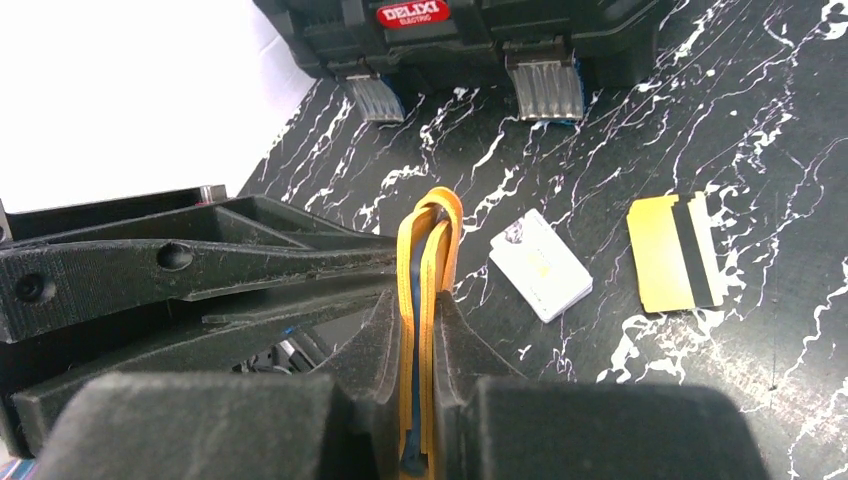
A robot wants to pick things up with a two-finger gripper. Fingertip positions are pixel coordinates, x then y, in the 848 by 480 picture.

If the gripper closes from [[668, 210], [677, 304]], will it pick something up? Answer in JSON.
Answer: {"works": false, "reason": "too_narrow"}

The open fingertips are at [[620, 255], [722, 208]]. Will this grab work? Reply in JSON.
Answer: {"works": true}

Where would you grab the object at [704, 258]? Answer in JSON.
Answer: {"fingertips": [[622, 260], [726, 247]]}

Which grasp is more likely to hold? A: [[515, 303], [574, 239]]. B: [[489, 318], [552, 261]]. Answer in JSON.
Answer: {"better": "A", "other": "finger_hits_object"}

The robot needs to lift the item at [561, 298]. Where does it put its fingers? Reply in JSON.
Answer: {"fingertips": [[508, 294], [575, 239]]}

